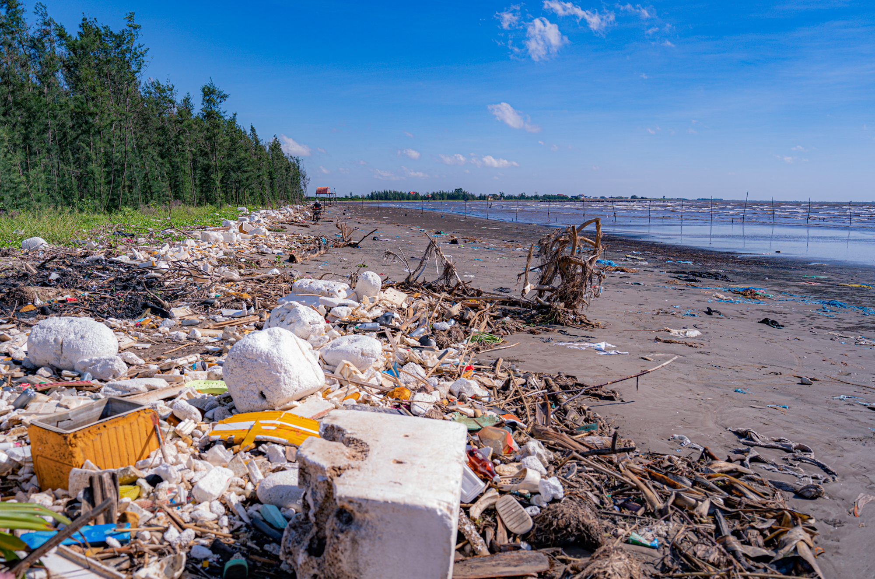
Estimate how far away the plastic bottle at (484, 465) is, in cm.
341.2
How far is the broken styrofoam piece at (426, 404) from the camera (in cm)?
451.2
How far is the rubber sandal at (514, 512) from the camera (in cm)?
303.1
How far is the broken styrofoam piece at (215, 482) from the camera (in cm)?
285.0
